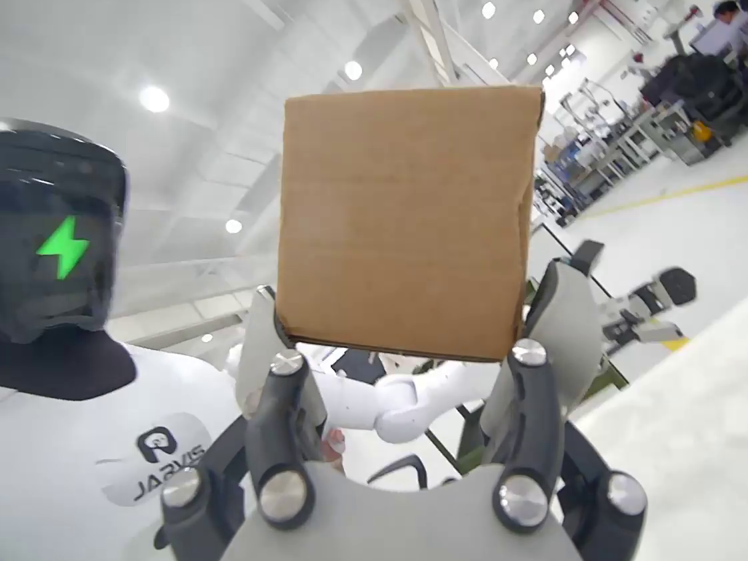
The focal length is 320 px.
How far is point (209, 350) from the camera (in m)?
5.614
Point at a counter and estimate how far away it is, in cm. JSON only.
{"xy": [733, 445], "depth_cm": 34.7}
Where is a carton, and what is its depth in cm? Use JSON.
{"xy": [406, 218], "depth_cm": 9.3}
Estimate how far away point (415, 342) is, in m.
0.095
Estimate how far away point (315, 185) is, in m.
0.097
